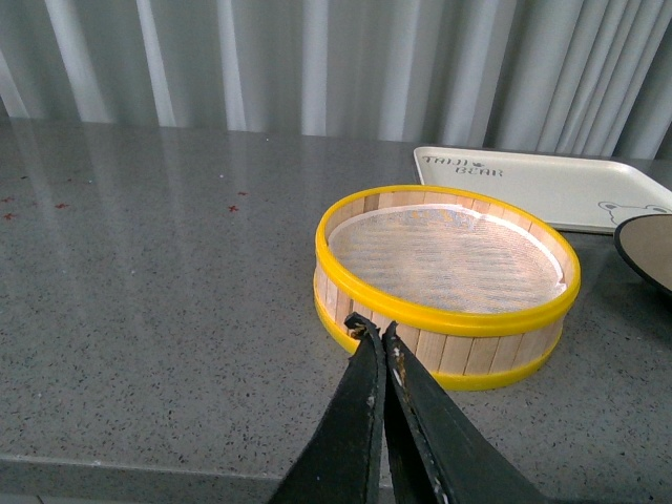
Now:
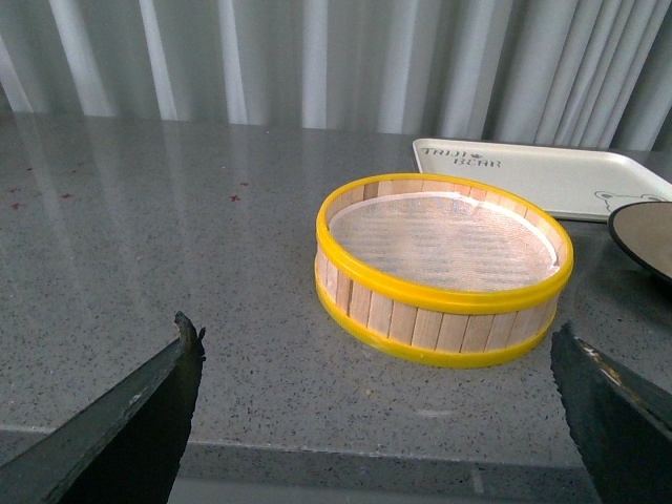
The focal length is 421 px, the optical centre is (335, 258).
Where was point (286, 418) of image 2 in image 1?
[283, 445]
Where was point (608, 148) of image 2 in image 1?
[611, 157]
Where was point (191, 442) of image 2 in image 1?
[184, 472]
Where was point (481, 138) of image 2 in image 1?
[482, 145]
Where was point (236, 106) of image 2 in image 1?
[235, 112]
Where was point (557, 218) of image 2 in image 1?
[561, 231]
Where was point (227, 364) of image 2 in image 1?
[222, 387]
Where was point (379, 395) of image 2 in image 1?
hidden
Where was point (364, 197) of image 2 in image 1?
[365, 210]
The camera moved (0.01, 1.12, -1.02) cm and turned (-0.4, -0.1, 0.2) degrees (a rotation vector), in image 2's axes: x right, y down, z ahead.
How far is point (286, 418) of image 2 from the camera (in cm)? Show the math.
Match in image 1: (283, 445)
Lens distortion: small
Corrected for the turn = (283, 445) rotated by (0.4, 0.1, -0.2) degrees = (285, 442)
Shift in y = 442 - 418 = 24 px
Pixels from centre = 442 - 258 = 184 px
Depth = (focal length × move down - pixels from centre × move ahead) / shift = (421 × 1.12 - 184 × (-1.02)) / 24 = (471.52 - (-187.68)) / 24 = 659.2 / 24 = 27.5 cm
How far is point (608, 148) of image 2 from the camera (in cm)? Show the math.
Match in image 1: (611, 157)
Lens distortion: small
Corrected for the turn = (611, 157) rotated by (0.4, 0.1, -0.2) degrees = (612, 153)
Shift in y = 153 - 148 = 5 px, too small to triangulate
Depth ≈ 80.1 cm
